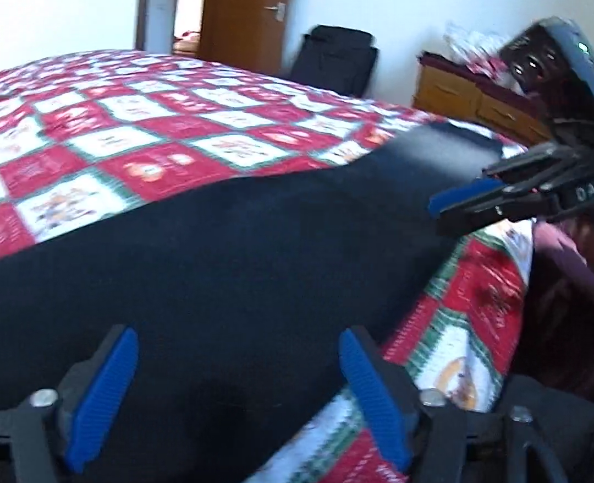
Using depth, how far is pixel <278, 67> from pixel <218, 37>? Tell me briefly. Around 0.7 meters, point to point.
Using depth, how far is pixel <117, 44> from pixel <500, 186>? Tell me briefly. Around 2.6 meters, point to point.
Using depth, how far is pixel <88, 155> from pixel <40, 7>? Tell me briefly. Around 2.2 meters, point to point.
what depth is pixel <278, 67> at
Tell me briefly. I'd estimate 2.3 meters.
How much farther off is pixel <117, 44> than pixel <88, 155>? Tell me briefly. Around 1.6 meters deeper.
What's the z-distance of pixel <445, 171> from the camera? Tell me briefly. Maybe 0.3 meters.
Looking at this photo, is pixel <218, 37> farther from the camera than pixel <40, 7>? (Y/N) Y
